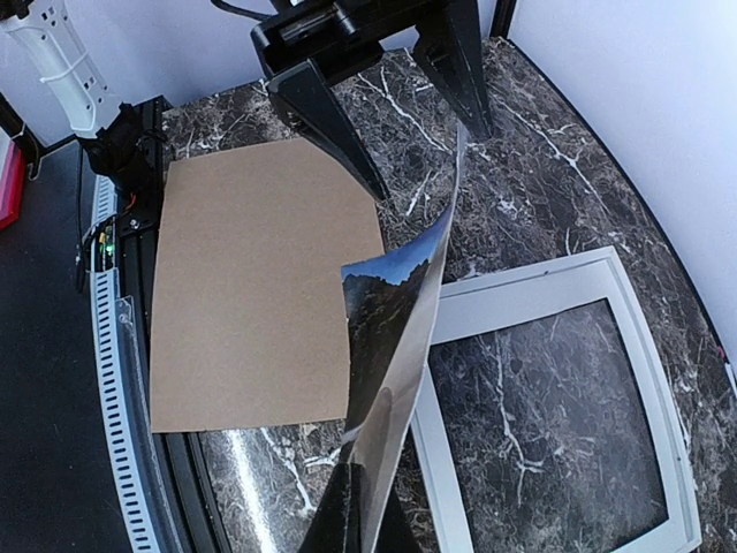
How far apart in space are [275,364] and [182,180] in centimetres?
31.9

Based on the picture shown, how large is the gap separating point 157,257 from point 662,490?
73.1 centimetres

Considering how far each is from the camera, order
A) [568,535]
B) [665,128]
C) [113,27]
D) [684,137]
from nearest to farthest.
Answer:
1. [568,535]
2. [684,137]
3. [665,128]
4. [113,27]

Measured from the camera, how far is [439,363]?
42.7 cm

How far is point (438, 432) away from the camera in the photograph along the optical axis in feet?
1.293

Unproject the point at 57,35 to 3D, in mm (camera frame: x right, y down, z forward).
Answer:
(-317, -255, 276)

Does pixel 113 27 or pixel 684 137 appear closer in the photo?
pixel 684 137

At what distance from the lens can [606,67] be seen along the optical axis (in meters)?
0.508

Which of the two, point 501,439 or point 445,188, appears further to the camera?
point 445,188

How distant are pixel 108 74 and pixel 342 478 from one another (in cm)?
76.7

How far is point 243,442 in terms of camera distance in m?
0.392

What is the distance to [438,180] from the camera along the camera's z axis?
1.738ft

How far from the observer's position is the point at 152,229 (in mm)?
506

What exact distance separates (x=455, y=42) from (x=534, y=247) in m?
0.376

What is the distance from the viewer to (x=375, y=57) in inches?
7.90

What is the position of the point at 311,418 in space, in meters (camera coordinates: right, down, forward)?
(-0.050, 0.151, 0.401)

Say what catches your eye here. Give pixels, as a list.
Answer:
- ribbed cable track [121,392]
- glossy sheet [386,334]

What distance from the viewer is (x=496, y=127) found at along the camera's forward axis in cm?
57.4
